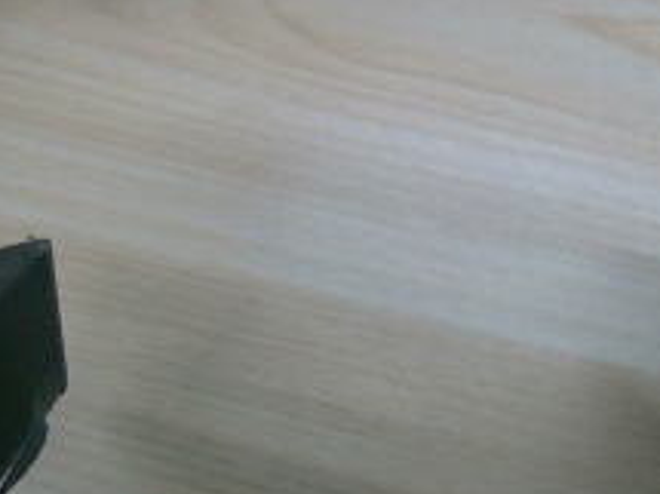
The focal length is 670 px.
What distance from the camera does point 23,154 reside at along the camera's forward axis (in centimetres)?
13.0

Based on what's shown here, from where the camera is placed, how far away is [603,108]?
128 mm

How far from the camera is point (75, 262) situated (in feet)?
0.397

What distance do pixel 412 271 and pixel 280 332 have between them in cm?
2.5

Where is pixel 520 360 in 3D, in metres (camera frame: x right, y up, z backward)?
(0.031, -0.019, -0.111)

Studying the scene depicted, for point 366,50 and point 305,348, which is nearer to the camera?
point 305,348

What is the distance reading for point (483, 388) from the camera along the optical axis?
11.0cm

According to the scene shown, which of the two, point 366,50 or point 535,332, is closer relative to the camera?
point 535,332

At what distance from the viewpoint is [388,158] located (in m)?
0.126

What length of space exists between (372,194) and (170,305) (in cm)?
4.1

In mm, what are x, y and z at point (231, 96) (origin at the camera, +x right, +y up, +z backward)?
(-20, 30, -133)

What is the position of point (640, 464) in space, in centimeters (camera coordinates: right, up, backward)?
(4.8, -3.4, -10.5)

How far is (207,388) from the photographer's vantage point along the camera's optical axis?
0.112 meters

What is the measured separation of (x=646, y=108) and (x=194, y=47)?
9.1 cm

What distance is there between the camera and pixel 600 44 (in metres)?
0.134

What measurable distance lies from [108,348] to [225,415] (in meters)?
0.024

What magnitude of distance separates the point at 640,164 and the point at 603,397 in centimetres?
4.4

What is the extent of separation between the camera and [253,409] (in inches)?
4.34

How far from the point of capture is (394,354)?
112 mm

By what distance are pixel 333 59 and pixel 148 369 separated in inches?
2.76

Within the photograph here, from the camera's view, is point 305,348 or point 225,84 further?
point 225,84
